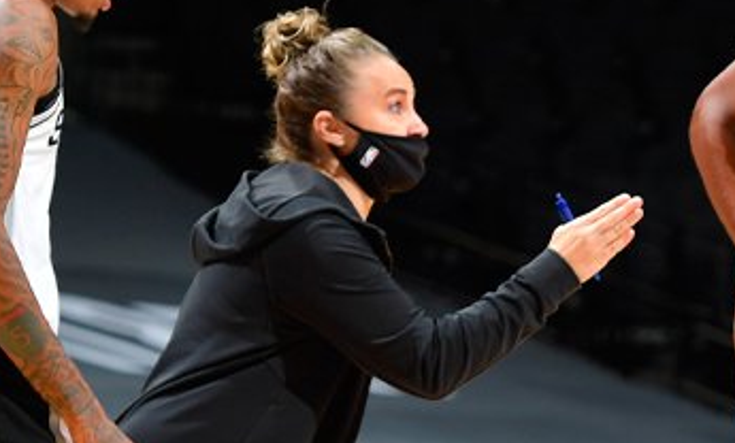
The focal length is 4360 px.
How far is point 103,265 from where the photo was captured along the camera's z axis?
29.6 meters

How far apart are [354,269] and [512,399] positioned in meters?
21.5

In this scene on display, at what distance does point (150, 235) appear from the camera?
99.4 feet

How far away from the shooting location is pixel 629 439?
92.5 ft

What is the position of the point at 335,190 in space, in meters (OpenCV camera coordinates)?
(-0.06, -0.06, 7.97)

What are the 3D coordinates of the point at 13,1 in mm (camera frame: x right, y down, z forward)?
(-598, -373, 7405)

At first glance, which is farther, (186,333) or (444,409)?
(444,409)

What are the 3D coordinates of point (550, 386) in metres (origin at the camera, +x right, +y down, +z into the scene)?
(1.24, 1.12, 29.55)

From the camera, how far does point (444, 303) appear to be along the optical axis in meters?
29.4

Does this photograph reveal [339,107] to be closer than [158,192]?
Yes

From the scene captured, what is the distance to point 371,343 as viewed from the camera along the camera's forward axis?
767 centimetres

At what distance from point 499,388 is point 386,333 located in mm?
21744

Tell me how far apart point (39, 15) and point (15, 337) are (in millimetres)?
579

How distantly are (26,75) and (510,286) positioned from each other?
1178 millimetres

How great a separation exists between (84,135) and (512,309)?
24.3 m

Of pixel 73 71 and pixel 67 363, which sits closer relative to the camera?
pixel 67 363

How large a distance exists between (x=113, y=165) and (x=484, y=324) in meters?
23.6

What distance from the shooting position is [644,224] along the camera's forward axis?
30299mm

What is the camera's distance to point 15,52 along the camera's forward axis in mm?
7295

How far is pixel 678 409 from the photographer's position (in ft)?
94.9

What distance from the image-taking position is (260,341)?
25.5ft
